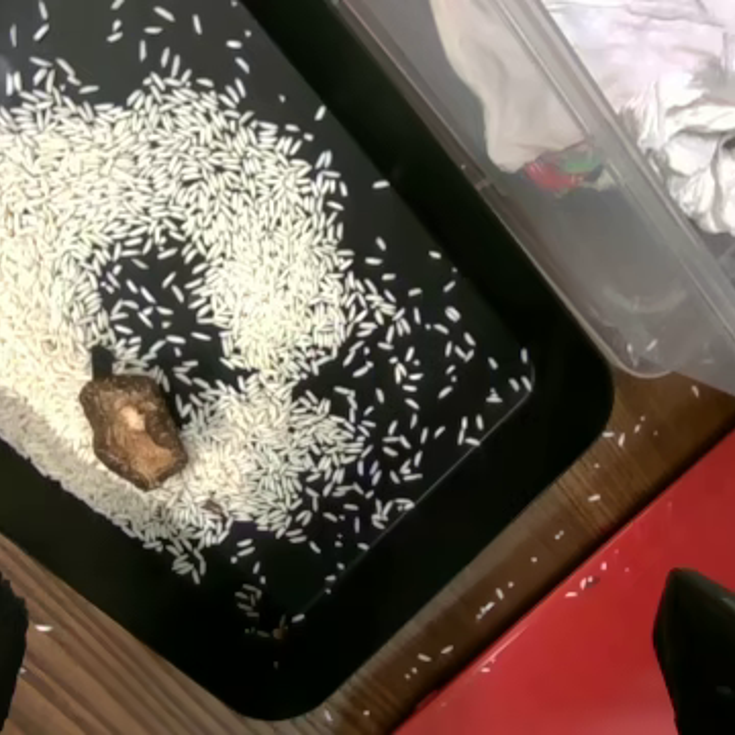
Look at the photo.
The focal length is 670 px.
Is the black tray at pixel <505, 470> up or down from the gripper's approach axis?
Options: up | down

down

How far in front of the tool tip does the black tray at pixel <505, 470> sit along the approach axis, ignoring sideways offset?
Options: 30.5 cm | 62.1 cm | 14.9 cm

14.9 cm

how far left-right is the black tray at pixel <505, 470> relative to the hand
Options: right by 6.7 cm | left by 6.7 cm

right by 6.7 cm

